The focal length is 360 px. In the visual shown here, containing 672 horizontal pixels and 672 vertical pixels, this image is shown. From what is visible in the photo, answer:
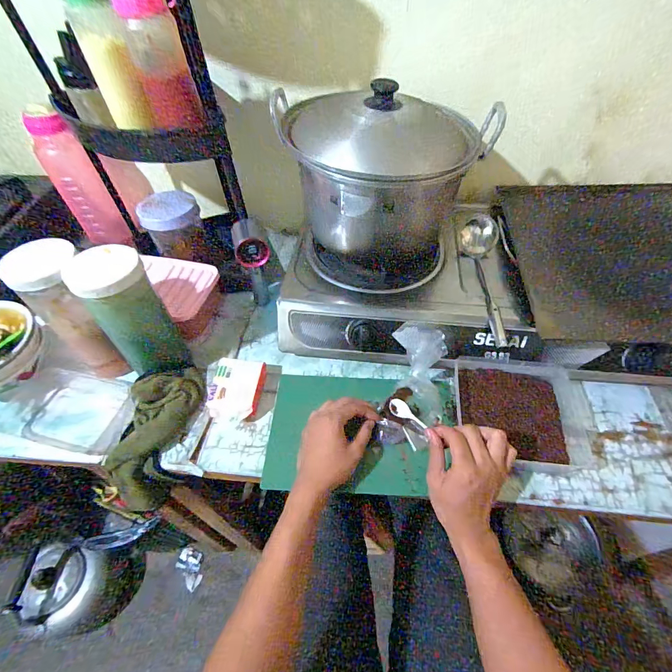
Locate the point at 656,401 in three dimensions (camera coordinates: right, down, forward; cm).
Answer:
(50.2, 10.4, 54.3)

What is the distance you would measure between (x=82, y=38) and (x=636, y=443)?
2.988 ft

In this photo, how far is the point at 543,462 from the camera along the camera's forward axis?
0.488 meters

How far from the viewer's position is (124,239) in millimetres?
879

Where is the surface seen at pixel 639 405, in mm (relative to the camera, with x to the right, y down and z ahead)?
(471, 109, 538)

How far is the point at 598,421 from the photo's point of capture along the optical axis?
20.58 inches

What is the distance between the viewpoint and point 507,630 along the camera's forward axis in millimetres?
357

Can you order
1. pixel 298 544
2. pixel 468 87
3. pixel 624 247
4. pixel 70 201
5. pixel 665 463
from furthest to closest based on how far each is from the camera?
1. pixel 70 201
2. pixel 468 87
3. pixel 624 247
4. pixel 665 463
5. pixel 298 544

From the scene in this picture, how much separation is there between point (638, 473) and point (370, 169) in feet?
1.930

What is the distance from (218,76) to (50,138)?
0.347 m

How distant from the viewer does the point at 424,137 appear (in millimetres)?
563

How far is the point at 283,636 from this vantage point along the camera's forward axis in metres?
0.358

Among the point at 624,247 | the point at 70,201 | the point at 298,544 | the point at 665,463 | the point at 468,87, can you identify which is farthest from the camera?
the point at 70,201

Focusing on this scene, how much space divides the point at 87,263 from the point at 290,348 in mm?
300

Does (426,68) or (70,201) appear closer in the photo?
(426,68)

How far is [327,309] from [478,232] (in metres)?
0.291

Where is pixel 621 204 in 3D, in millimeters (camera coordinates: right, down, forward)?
(491, -223, 618)

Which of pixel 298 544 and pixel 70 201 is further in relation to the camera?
pixel 70 201

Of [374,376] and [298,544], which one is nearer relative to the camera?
[298,544]

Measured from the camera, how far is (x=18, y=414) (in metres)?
0.574

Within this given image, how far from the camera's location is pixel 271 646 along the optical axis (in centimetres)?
35.0

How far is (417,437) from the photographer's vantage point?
0.495m

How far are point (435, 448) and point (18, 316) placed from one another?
731 millimetres
